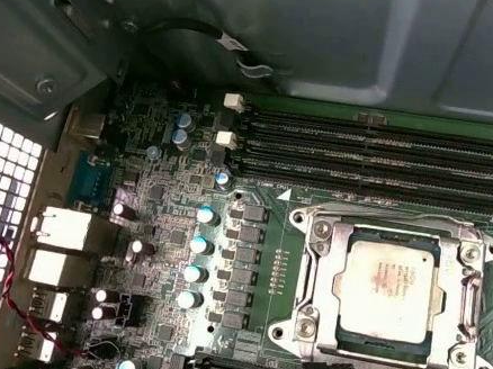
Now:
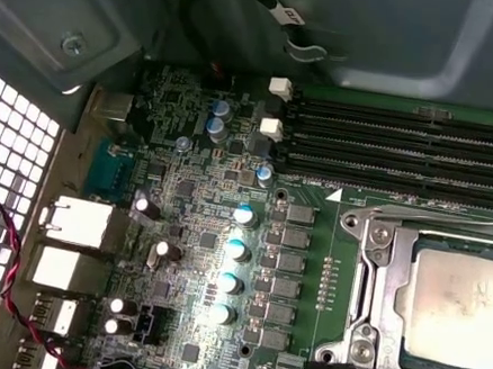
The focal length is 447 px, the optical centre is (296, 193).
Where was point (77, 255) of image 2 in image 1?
[64, 257]
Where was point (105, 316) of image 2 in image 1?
[92, 304]
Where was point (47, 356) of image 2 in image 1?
[45, 340]
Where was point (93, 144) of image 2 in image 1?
[74, 157]
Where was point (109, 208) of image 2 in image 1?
[89, 216]
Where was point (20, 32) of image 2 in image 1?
[0, 80]
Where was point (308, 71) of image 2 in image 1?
[260, 83]
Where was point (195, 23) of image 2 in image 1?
[154, 49]
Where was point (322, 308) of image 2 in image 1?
[274, 293]
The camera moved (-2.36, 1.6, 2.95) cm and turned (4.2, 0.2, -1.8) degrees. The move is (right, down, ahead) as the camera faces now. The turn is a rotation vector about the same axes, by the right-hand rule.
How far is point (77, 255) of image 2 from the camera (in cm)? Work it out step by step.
Match in image 1: (64, 257)
Lens distortion: small
Corrected for the turn = (64, 257) rotated by (-4.2, -0.2, 1.8) degrees = (57, 283)
Shift in y = 283 - 255 = 28 px
Pixels from centre = 283 - 193 = 90 px
Depth = (focal length * move down - pixels from centre * move ahead) / shift = (447 * 1.6 - 90 * 2.95) / 28 = (715.2 - 265.5) / 28 = 449.7 / 28 = 16.1 cm
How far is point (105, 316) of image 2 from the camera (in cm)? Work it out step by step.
Match in image 1: (92, 304)
Lens distortion: small
Corrected for the turn = (92, 304) rotated by (-4.2, -0.2, 1.8) degrees = (82, 333)
Shift in x = 82 - 105 = -23 px
Pixels from centre = 82 - 296 = -214 px
Depth = (focal length * move right - pixels from centre * move ahead) / shift = (447 * (-2.36) - (-214) * 2.95) / (-23) = (-1054.92 - (-631.3)) / (-23) = -423.62 / (-23) = 18.4 cm
